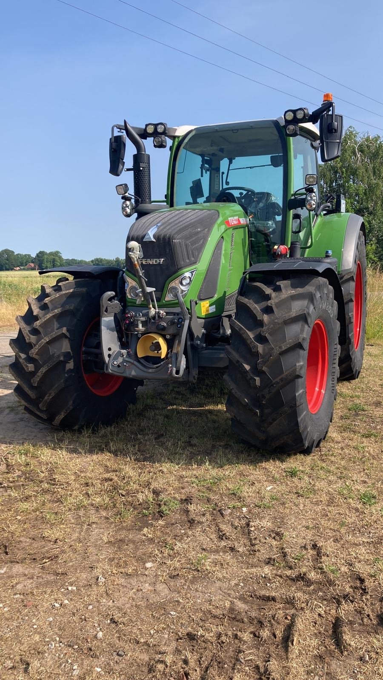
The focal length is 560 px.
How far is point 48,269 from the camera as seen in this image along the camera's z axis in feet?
16.3

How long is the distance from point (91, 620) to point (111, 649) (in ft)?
0.64

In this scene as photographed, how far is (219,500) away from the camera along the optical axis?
134 inches

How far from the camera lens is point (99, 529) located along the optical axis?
3.13 m

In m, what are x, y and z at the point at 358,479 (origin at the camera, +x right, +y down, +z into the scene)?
(1.09, 0.91, 3.67)

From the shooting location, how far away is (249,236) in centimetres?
497

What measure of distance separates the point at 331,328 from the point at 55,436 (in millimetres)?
2348

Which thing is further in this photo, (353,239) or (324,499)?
(353,239)

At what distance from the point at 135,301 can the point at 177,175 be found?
177 cm

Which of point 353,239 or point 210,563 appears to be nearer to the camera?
point 210,563

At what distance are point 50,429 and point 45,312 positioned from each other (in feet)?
3.56

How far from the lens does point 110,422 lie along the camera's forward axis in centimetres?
475

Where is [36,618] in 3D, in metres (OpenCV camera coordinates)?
(-0.66, 1.18, 2.38)

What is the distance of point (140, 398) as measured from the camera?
563cm

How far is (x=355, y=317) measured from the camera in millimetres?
6680

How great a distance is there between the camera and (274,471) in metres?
3.80

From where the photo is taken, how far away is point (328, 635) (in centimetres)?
225

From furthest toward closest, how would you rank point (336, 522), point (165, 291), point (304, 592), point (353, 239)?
point (353, 239) > point (165, 291) > point (336, 522) > point (304, 592)

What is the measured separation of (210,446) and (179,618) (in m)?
1.94

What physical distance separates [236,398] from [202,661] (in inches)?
72.5

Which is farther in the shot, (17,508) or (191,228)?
(191,228)

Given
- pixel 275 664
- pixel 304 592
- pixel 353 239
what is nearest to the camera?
pixel 275 664

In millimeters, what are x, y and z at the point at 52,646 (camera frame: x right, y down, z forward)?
(-548, 1208, 2215)
